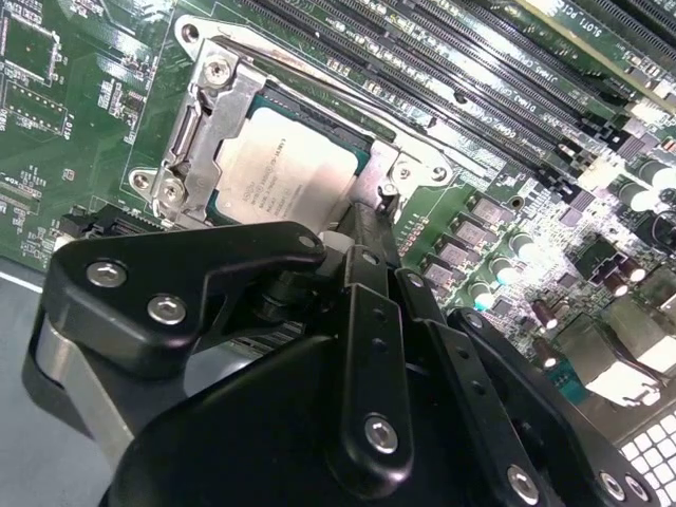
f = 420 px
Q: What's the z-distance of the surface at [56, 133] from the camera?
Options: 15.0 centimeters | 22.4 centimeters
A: 15.0 centimeters
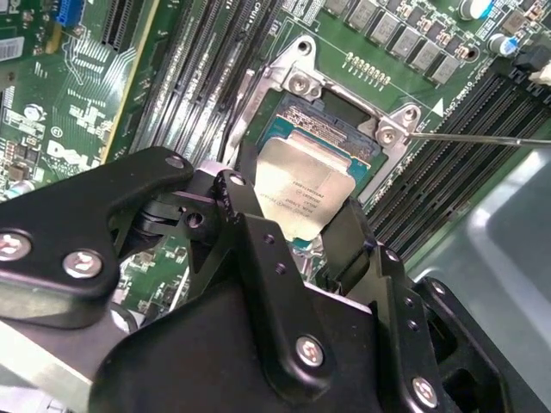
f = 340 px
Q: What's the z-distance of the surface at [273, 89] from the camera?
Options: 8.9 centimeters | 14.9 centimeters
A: 14.9 centimeters
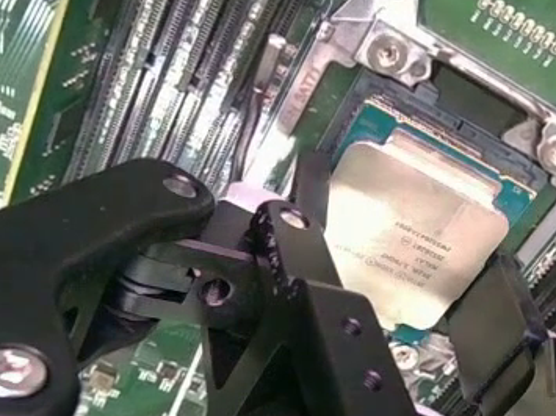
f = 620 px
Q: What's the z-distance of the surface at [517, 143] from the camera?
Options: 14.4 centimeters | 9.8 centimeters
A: 14.4 centimeters
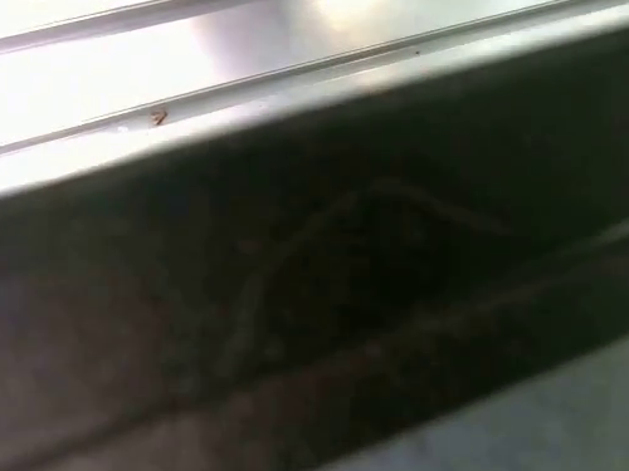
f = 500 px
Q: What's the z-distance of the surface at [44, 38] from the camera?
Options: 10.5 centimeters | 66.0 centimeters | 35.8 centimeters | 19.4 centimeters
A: 19.4 centimeters
